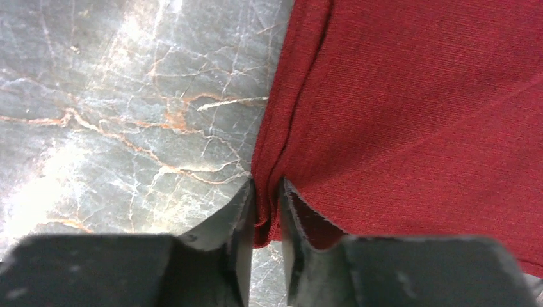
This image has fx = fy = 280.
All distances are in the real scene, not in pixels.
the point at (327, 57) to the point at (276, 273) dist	0.144 metres.
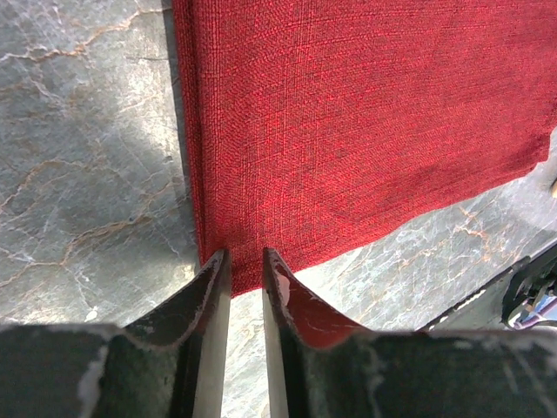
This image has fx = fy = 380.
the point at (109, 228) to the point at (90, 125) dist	0.034 metres.
